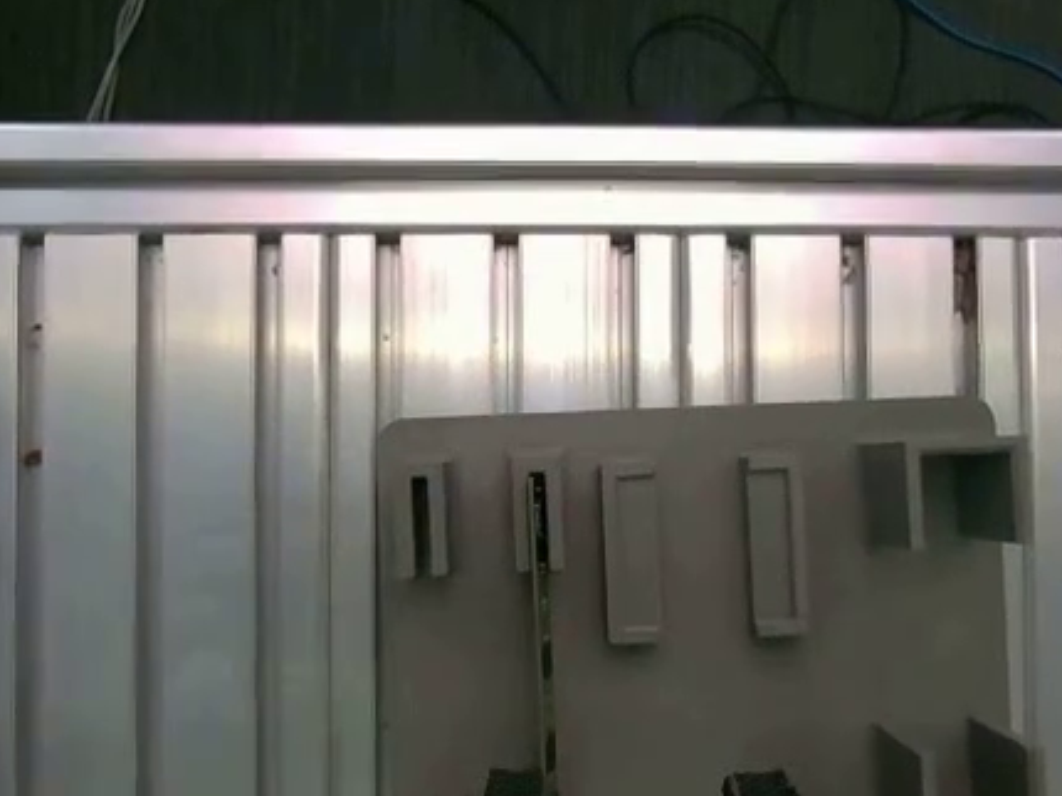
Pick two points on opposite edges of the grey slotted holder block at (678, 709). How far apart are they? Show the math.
Physical size ≈ 20.7 cm
Edges: (383, 714), (1005, 704)
Size in the image = sqrt((1005 - 383)^2 + (714 - 704)^2) = 622 px
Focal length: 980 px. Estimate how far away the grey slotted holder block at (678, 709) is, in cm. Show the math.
Depth = focal length * physical size / size in the image = 980 * 20.7 / 622 = 32.6 cm
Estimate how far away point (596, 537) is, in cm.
32.0
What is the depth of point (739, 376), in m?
0.336
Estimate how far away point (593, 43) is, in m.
1.174
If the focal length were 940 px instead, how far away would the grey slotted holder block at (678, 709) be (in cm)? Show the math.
Depth = focal length * physical size / size in the image = 940 * 20.7 / 622 = 31.3 cm
